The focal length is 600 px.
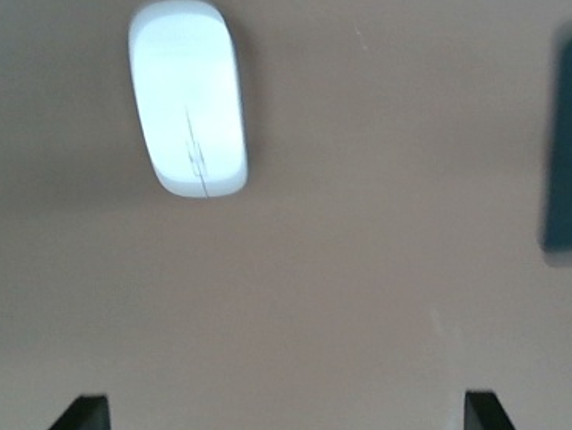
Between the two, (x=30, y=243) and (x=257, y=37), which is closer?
(x=257, y=37)

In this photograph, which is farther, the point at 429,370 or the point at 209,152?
the point at 429,370

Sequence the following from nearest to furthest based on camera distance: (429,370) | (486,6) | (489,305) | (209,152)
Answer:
(486,6) → (209,152) → (489,305) → (429,370)

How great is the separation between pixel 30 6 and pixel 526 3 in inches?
11.01

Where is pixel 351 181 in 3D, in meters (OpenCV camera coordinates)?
(0.043, -0.022, 0.385)

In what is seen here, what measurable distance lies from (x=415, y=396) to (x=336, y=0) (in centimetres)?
31.1

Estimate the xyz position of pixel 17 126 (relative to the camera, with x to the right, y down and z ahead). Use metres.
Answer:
(-0.162, -0.054, 0.371)

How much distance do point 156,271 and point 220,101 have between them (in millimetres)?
138

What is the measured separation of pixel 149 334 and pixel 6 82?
0.20 meters

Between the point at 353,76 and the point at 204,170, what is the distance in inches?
4.19

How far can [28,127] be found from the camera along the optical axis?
371mm

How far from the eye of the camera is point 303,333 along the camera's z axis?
447mm

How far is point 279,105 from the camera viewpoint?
361 mm

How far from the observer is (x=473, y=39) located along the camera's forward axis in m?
0.34

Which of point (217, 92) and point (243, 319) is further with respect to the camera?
point (243, 319)

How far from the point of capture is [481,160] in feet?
1.23

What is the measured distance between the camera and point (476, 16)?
331mm

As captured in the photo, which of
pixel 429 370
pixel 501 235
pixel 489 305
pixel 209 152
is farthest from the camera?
pixel 429 370

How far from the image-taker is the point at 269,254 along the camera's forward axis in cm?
41.3

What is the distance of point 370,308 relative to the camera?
1.426 feet

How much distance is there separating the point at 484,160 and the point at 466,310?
120 mm

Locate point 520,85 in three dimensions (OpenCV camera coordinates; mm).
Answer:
(142, -78, 350)

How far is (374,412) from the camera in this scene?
485 millimetres
